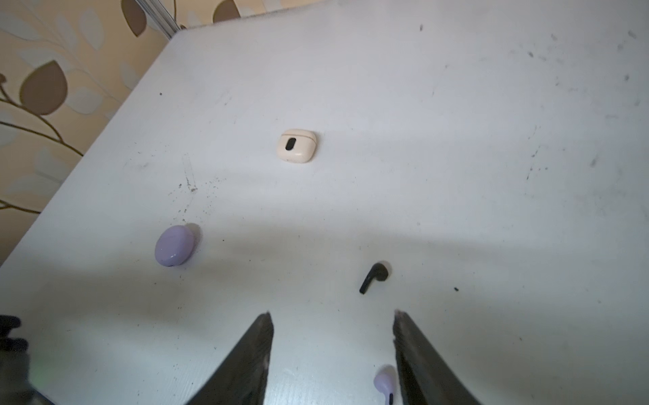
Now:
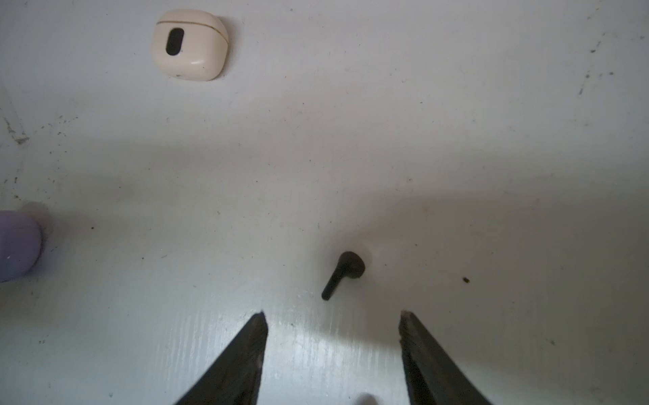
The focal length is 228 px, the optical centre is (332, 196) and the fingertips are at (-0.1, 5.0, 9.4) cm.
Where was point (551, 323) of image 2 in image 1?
[518, 324]
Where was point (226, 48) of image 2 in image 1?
[314, 146]
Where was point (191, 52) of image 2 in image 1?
[297, 149]
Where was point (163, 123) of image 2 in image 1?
[273, 184]
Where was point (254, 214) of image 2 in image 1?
[320, 238]
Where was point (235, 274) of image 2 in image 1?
[305, 274]
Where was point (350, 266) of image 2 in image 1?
[379, 271]
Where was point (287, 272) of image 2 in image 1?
[337, 275]
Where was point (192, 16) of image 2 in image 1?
[301, 132]
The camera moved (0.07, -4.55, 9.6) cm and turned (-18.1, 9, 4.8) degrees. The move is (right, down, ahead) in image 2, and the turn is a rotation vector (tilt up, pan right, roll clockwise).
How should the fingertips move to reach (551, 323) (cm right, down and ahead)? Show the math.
In image 1: (518, 324)
Lens distortion: small
Without the rotation = (518, 324) rotated by (18.1, -9, -4.8) degrees = (456, 222)
Disparity in y = 222 - 323 = -101 px
Pixels from centre = 222 - 196 = 26 px
Depth = (focal length * move down - pixels from centre * move ahead) / disparity = (228 * (-4.55) - 26 * 9.6) / (-101) = (-1037.4 - 249.6) / (-101) = -1287 / (-101) = 12.7 cm
Right of the camera ~ 12.2 cm
Down from the camera ~ 6.6 cm
Offset = (right, down, depth) - fingertips = (12.2, 6.6, 12.7) - (-0.1, 5.0, 9.4) = (12.3, 1.6, 3.3) cm
If I closed now, would that point be between the fingertips? no
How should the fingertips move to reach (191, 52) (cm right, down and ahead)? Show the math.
In image 1: (297, 149)
Lens distortion: small
Without the rotation = (297, 149) rotated by (18.1, -9, -4.8) degrees = (244, 67)
Disparity in x = 244 - 191 = 53 px
Pixels from centre = 244 - 332 = -88 px
Depth = (focal length * move right - pixels from centre * move ahead) / disparity = (228 * 0.07 - (-88) * 9.6) / 53 = (15.96 - (-844.8)) / 53 = 860.76 / 53 = 16.2 cm
Right of the camera ~ -10.1 cm
Down from the camera ~ -9.6 cm
Offset = (right, down, depth) - fingertips = (-10.1, -9.6, 16.2) - (-0.1, 5.0, 9.4) = (-10.0, -14.6, 6.8) cm
If I closed now, would that point be between the fingertips? no
